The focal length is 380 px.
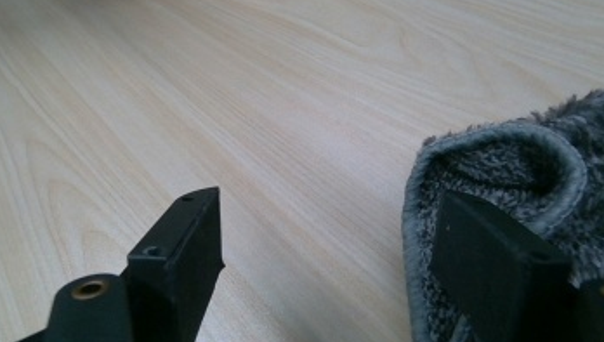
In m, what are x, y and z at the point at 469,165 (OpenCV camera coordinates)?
(0.042, -0.001, 0.096)

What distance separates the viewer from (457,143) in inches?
3.68

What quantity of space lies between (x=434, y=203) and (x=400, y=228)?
1.53 inches

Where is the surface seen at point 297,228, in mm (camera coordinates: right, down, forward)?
(-2, 22, 144)

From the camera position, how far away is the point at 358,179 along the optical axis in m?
0.152

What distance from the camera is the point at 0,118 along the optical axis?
0.713 ft

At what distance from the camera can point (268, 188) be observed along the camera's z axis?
0.157 meters

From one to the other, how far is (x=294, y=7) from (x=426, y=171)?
0.557 ft

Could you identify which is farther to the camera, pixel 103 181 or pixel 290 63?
pixel 290 63

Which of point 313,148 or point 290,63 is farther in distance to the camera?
point 290,63

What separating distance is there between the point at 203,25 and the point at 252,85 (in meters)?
0.073

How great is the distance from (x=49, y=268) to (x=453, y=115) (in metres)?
0.181

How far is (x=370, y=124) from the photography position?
0.168 metres

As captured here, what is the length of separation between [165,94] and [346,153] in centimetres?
10.8

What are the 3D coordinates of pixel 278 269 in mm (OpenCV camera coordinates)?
(-9, 36, 135)

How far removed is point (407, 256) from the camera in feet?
0.313

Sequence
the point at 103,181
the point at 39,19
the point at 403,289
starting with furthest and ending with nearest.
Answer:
the point at 39,19, the point at 103,181, the point at 403,289

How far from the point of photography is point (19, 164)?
19.2 centimetres

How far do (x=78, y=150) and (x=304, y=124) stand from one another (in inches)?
4.61

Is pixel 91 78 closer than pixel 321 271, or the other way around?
pixel 321 271

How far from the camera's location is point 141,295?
6.5 cm

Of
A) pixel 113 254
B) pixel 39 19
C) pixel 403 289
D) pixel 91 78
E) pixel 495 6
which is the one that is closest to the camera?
pixel 403 289

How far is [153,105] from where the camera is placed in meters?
0.201
